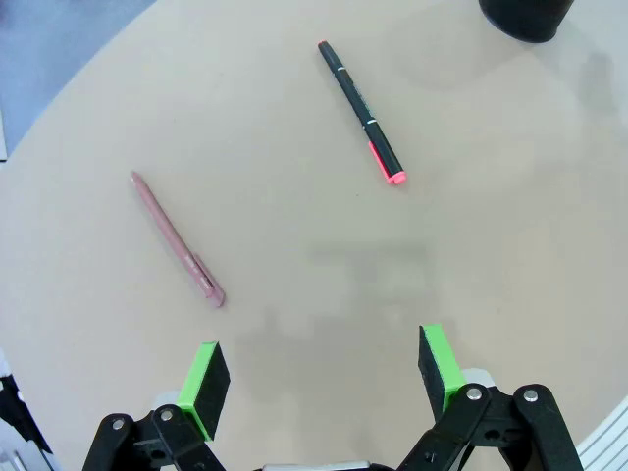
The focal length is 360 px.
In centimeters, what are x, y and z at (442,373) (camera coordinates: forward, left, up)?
(10.6, -4.1, -4.3)

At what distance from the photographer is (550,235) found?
229mm

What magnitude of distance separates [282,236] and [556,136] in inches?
9.29

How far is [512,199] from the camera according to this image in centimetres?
23.6

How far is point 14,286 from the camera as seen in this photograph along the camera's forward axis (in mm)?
305

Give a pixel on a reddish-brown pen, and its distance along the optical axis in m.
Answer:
(178,238), 0.271 m

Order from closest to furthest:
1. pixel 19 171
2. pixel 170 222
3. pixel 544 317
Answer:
pixel 544 317
pixel 170 222
pixel 19 171

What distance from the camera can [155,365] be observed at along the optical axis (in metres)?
0.266

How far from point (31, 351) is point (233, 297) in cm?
26.7

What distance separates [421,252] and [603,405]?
0.711 feet

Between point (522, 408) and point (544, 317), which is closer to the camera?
point (522, 408)

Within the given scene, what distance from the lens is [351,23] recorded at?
27.0 cm

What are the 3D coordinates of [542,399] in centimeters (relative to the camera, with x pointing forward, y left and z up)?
(8.3, -6.6, -4.6)

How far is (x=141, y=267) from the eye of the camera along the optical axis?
0.906 feet

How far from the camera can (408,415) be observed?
0.233 meters

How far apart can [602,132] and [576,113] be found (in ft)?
0.102

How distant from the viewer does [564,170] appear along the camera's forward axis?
0.758 ft
